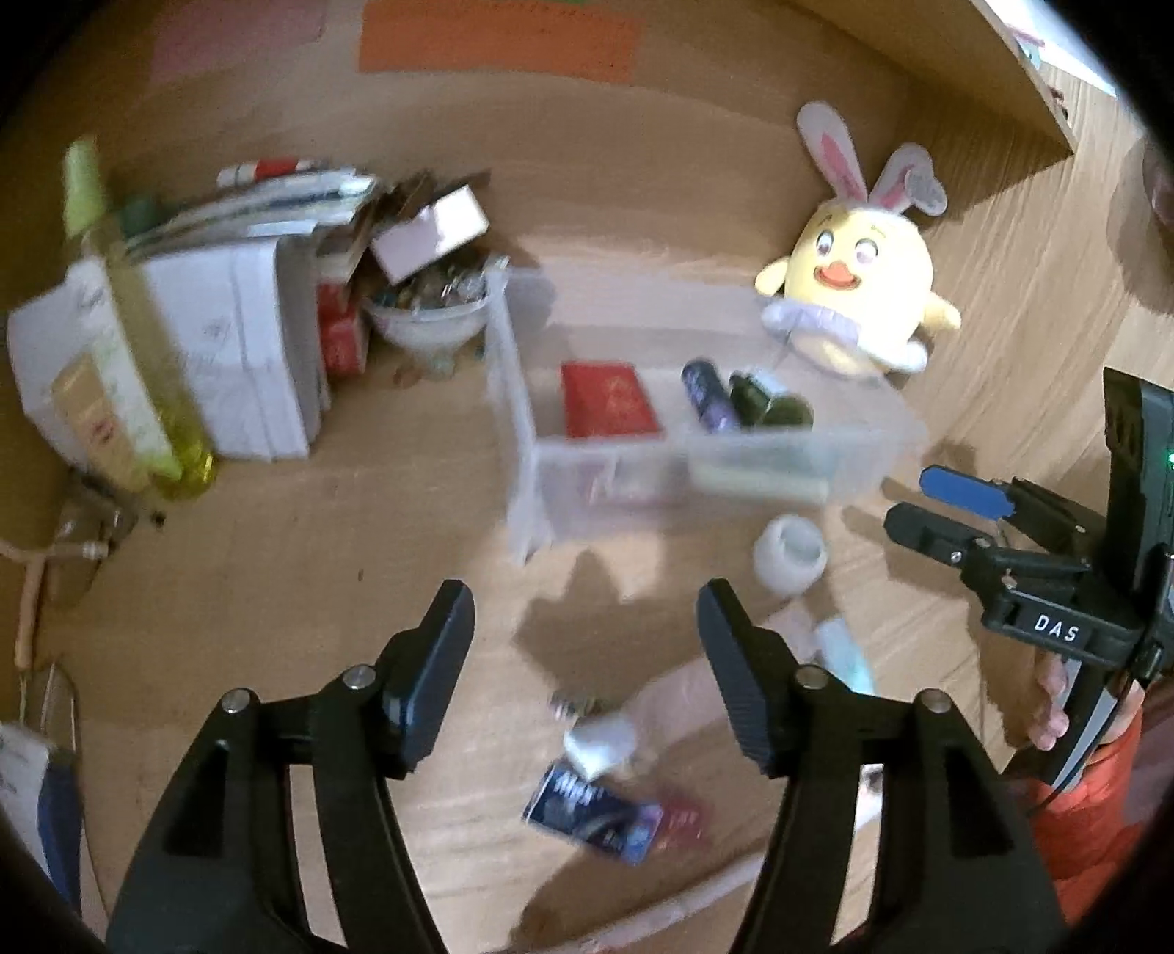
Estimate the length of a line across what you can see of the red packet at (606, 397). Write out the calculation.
True size ≈ 5.4 cm
Endpoints: (564, 400), (646, 396)
Apparent size = √((646 - 564)² + (400 - 396)²) = 82 px
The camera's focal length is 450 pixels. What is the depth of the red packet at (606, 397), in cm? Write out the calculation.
Distance from the camera = focal length · true size / apparent size = 450 · 5.4 / 82 = 29.6 cm
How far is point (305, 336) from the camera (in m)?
0.208
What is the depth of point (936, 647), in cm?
20.7
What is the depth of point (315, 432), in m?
0.242
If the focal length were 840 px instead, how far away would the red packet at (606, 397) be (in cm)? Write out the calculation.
Distance from the camera = focal length · true size / apparent size = 840 · 5.4 / 82 = 55.3 cm
